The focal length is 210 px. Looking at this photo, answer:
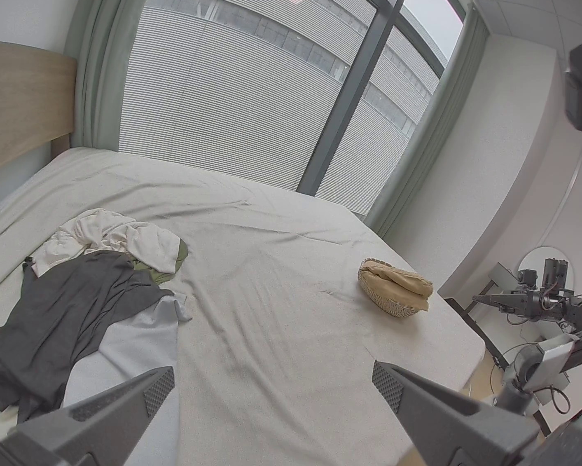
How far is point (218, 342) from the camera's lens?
34.3 centimetres

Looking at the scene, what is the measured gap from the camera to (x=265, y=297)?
0.496m

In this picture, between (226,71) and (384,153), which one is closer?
(226,71)

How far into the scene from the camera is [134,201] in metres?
0.591

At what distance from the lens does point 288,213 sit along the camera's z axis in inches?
42.26

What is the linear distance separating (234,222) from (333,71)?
138.3 cm

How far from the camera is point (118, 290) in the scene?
0.287 m

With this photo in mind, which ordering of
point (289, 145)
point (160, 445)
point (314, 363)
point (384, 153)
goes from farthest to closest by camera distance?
1. point (384, 153)
2. point (289, 145)
3. point (314, 363)
4. point (160, 445)

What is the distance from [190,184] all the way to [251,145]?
649 mm

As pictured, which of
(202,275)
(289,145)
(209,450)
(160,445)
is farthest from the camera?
(289,145)

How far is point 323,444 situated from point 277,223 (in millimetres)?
760

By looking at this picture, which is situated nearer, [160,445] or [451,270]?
[160,445]

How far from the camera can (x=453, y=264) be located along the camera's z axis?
1.662 meters

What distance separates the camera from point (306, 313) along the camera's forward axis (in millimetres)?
507

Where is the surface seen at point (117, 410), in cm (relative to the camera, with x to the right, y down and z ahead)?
(-5.3, 5.3, 3.8)

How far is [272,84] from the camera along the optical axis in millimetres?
1245

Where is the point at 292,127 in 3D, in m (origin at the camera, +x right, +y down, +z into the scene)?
(0.018, -0.754, 1.463)

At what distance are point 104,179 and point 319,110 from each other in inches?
55.76

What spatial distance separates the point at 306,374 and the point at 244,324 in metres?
0.160

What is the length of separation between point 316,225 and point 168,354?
0.914 meters

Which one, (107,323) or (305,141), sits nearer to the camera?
(107,323)

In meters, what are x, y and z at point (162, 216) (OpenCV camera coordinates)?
(-0.391, -0.058, 0.586)

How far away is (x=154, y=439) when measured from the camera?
15.0 cm
